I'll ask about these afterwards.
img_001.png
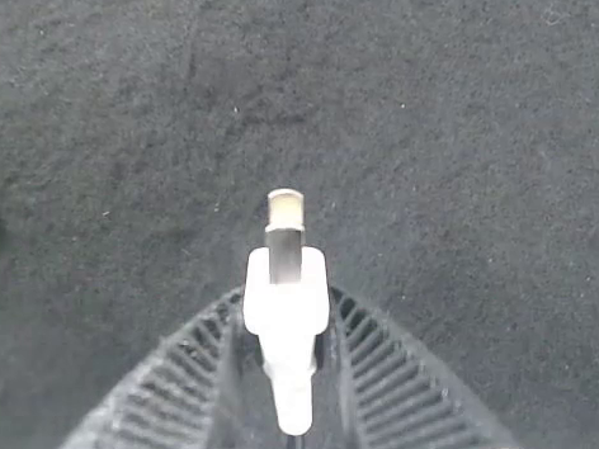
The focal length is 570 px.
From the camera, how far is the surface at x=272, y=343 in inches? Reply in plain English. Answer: I'd estimate 4.5 in.
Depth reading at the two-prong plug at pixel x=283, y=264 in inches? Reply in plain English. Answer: 4.5 in, roughly.
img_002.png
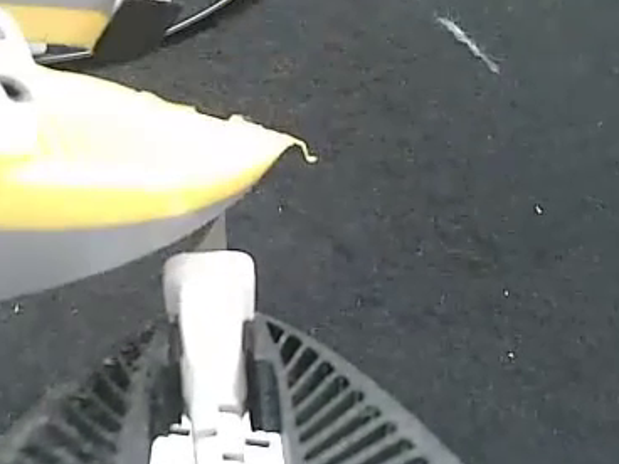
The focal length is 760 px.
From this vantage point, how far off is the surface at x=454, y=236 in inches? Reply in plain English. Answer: 10.8 in from the camera.
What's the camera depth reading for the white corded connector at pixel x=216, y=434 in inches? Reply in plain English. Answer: I'd estimate 4.2 in.
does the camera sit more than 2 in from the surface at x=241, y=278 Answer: yes
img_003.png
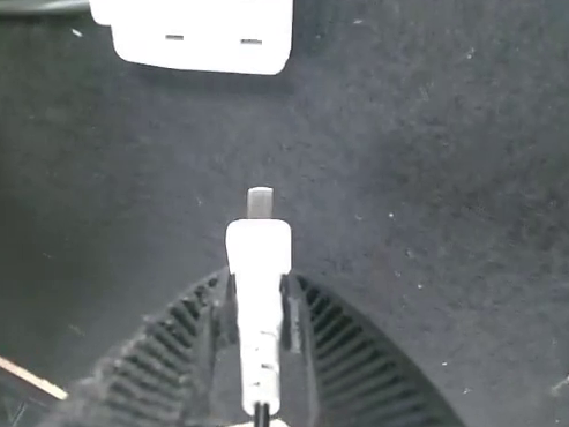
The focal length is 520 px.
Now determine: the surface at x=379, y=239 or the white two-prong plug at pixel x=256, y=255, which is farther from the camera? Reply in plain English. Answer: The surface at x=379, y=239 is further.
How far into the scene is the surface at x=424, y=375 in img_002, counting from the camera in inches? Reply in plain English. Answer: Maybe 9.6 in.
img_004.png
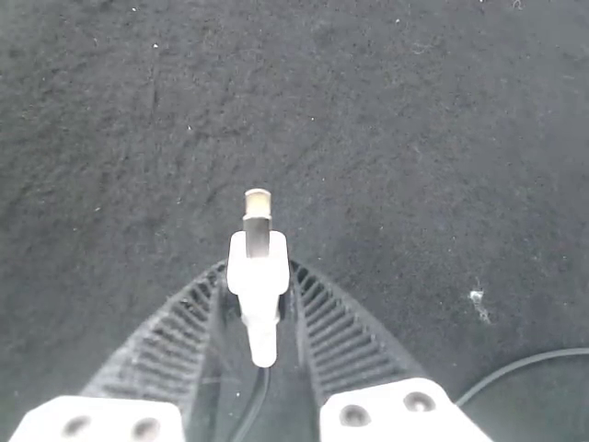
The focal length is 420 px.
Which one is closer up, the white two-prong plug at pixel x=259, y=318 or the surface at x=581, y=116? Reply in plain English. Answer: The white two-prong plug at pixel x=259, y=318, it seems.
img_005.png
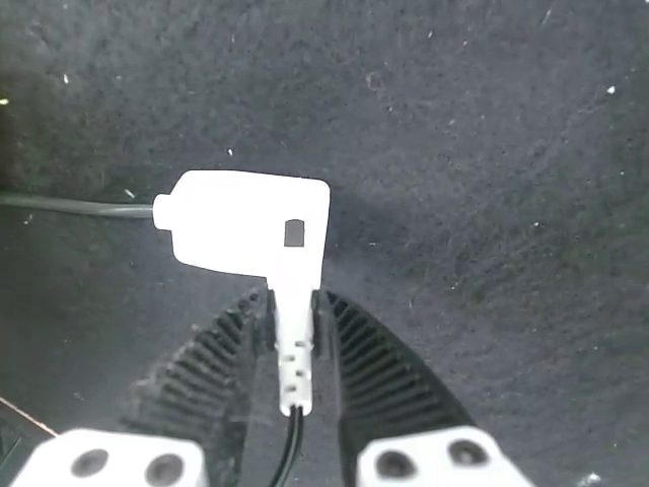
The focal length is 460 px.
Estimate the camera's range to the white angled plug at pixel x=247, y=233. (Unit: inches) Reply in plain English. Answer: It's about 5.4 in away.
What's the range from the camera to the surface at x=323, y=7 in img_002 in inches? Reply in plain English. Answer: Approximately 12.2 in.
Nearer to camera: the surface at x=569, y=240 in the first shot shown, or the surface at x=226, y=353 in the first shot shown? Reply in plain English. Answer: I'd say the surface at x=226, y=353 in the first shot shown.
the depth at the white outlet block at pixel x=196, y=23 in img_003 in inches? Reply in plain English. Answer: Roughly 5.4 in.
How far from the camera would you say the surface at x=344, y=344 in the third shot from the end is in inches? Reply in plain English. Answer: About 4.1 in from the camera.
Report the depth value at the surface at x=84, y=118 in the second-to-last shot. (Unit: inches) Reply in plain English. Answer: Roughly 7.6 in from the viewpoint.
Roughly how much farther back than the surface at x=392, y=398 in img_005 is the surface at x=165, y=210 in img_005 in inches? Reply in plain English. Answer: by 2.1 in
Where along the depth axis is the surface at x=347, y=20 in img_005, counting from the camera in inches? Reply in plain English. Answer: I'd say 4.8 in.
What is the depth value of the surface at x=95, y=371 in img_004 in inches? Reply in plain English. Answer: Approximately 6.7 in.
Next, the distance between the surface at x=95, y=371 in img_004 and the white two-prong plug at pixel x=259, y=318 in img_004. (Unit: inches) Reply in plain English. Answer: Close to 3.8 in.
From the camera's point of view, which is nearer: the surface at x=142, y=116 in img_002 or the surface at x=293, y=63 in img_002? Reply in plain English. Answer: The surface at x=142, y=116 in img_002 is closest.
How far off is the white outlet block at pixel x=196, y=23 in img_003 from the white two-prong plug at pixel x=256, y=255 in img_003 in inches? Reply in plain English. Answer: 2.5 in or so.
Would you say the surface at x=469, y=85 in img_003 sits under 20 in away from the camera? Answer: yes
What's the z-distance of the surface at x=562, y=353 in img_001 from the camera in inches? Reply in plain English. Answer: That's 7.1 in.
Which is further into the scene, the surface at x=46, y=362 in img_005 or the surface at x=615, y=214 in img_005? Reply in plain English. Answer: The surface at x=46, y=362 in img_005 sits farther back.
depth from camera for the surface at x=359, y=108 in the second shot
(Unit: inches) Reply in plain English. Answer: Close to 11.4 in.
